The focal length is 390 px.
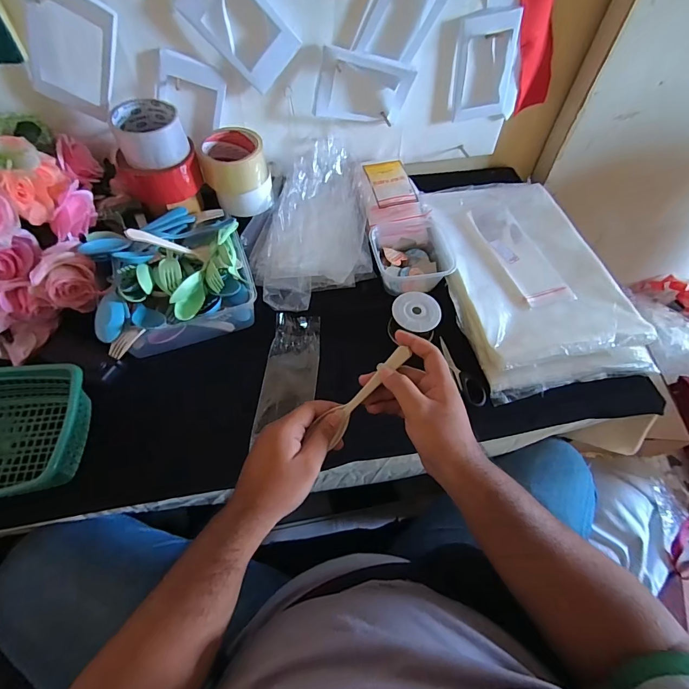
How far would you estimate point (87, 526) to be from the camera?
0.485 m

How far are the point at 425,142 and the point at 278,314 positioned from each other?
0.433 metres

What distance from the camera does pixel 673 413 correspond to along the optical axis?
86.2 centimetres

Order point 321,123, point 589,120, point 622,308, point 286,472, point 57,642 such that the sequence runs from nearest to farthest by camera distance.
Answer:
point 286,472 → point 57,642 → point 622,308 → point 321,123 → point 589,120

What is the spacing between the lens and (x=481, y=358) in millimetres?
536

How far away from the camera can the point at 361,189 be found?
0.645 m

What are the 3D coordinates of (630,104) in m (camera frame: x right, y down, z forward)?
(0.931, -0.781, 1.257)

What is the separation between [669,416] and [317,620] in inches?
36.49

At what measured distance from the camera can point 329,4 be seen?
517mm

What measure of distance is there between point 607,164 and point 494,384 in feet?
4.502

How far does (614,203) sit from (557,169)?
25.5 centimetres

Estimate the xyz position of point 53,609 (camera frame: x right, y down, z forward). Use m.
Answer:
(-0.315, 0.286, 0.418)

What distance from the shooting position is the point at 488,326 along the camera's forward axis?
53.7 cm

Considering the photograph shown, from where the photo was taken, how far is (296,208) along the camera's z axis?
62.4cm

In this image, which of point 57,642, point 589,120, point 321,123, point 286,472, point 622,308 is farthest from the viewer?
point 589,120

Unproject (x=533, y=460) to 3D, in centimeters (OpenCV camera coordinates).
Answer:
(28.0, 17.2, 57.4)

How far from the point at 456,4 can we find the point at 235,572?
737mm

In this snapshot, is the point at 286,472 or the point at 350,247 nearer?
the point at 286,472

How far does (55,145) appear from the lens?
522 millimetres

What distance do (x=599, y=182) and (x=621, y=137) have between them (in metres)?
0.170

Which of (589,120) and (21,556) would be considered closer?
(21,556)

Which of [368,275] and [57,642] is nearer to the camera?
[57,642]

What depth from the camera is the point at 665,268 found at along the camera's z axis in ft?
5.128
